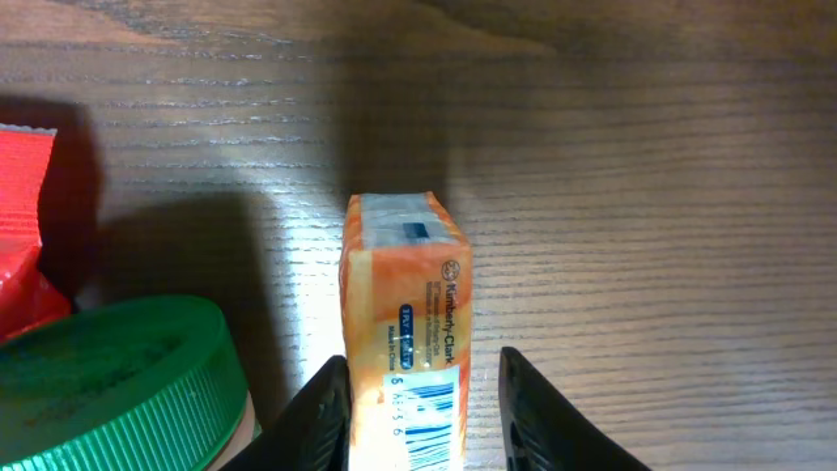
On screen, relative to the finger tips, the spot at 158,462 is lower.
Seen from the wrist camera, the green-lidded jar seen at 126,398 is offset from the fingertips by 58 millimeters to the left.
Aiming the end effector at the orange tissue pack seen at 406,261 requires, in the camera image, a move up.
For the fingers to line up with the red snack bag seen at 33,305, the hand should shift 100 millimeters to the left.
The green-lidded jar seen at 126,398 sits 85 millimeters from the camera.
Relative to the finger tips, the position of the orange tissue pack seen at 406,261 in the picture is higher.
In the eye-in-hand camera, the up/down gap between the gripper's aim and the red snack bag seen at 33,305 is 8 millimeters up.
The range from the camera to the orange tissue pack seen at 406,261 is 79 millimeters.
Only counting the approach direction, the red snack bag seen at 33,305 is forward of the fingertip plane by 20 millimeters.
